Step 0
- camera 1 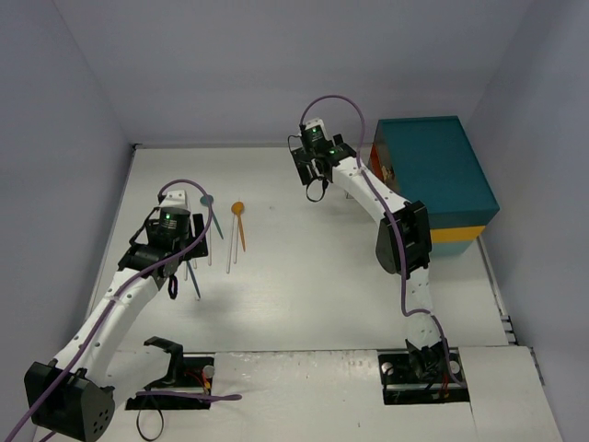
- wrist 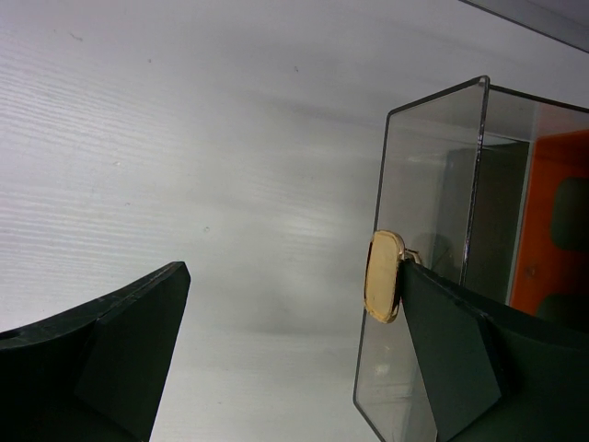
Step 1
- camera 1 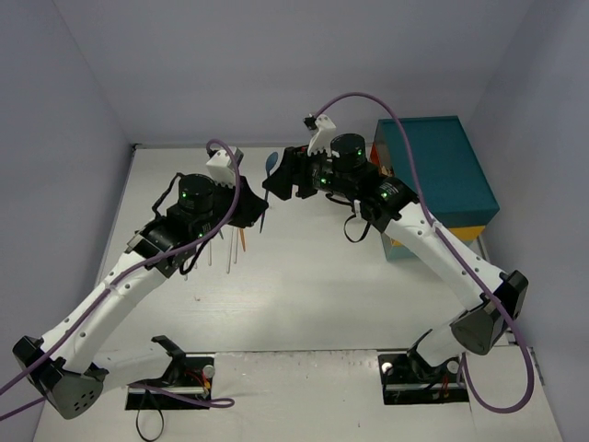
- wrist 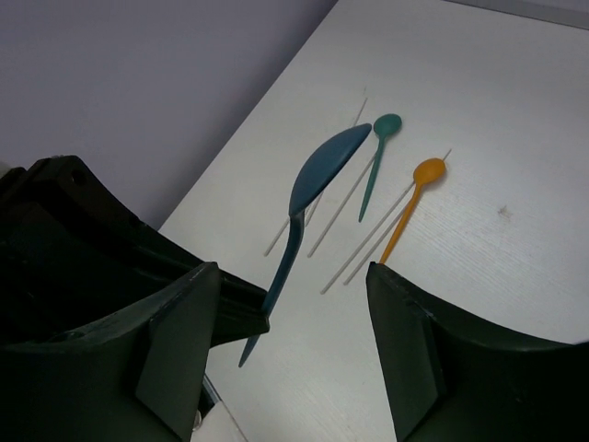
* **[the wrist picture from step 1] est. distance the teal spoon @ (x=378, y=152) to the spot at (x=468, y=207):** 15cm
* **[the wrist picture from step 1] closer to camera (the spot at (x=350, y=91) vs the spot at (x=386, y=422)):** The spot at (x=386, y=422)
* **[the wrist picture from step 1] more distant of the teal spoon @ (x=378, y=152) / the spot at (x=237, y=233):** The spot at (x=237, y=233)
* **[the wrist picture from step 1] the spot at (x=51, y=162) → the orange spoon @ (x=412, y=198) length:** 42cm
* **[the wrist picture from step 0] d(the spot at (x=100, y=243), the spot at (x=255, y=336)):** 12cm
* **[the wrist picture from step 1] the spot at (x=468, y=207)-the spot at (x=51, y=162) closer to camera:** The spot at (x=51, y=162)
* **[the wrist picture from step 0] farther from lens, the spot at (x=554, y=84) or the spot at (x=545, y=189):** The spot at (x=554, y=84)
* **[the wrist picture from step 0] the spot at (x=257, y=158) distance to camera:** 26cm
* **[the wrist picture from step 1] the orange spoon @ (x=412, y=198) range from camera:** 48cm
